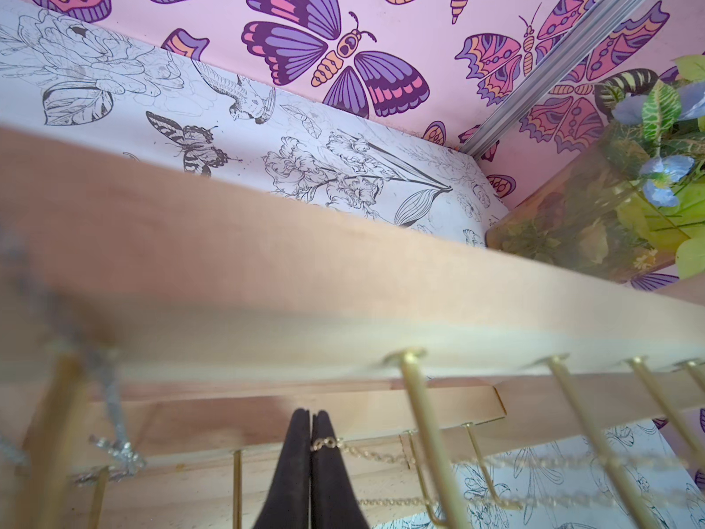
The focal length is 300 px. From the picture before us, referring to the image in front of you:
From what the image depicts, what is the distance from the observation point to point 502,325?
7.7 centimetres

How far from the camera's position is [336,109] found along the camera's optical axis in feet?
1.528

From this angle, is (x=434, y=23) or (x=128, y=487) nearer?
(x=128, y=487)

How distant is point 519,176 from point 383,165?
0.353 metres

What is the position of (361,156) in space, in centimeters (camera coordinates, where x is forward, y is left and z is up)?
(43.2, -1.0, 14.6)

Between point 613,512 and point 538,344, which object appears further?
point 613,512

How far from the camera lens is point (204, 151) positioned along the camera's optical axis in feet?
0.894

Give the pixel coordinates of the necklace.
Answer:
(364, 455)

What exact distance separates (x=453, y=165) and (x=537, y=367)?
0.554 meters

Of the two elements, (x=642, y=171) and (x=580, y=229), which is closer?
(x=642, y=171)

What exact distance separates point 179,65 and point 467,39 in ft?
1.453

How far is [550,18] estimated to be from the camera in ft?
1.743

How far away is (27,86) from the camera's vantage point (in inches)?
7.99

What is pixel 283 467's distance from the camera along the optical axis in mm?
70

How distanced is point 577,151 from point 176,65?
2.131 ft

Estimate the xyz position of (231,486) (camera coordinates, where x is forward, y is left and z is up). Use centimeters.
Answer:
(16.0, 6.8, -11.7)

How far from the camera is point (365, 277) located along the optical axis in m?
0.061

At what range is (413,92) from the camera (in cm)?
54.4
